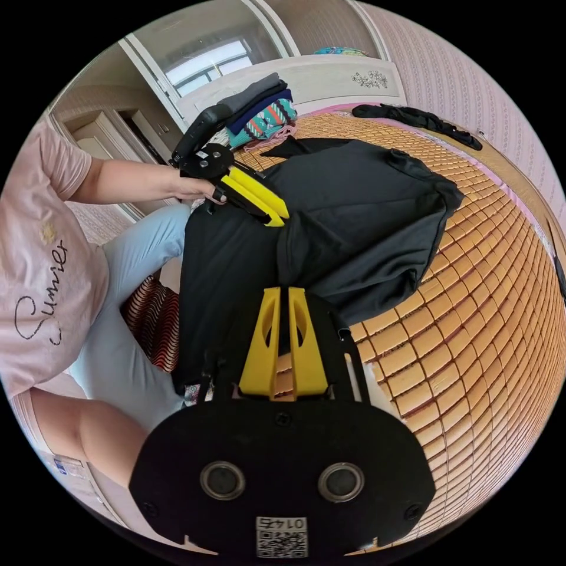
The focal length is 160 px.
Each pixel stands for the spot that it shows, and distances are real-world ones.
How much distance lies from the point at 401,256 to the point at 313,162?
0.37 m

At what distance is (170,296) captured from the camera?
54.8cm

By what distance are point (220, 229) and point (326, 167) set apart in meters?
0.31

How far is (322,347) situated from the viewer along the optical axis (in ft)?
0.24

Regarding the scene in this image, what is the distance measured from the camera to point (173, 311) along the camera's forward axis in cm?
52.9

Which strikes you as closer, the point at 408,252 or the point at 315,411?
the point at 315,411

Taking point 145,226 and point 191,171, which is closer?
point 191,171

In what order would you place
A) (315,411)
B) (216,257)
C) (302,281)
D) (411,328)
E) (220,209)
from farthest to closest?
1. (220,209)
2. (216,257)
3. (302,281)
4. (411,328)
5. (315,411)

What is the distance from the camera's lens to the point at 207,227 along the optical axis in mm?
375

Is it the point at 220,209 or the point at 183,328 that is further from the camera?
the point at 220,209

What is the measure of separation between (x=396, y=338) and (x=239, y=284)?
23.2 cm

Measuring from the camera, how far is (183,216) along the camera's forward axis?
0.53 meters

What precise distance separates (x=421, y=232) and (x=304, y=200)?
0.22 metres

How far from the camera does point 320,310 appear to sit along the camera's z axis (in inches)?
3.70

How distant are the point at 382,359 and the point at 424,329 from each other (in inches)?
2.52

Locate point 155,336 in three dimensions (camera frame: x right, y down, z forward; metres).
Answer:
(-0.416, 0.159, 0.429)

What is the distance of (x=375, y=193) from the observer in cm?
26.4

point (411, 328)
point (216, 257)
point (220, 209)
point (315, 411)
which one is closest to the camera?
point (315, 411)

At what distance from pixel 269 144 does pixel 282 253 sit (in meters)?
0.72

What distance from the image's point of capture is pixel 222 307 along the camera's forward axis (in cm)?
24.8

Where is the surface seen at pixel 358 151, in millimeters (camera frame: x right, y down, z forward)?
(215, -390, 350)

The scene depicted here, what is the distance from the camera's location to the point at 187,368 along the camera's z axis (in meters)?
0.22

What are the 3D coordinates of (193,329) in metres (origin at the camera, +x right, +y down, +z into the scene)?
(-0.155, 0.070, 0.252)
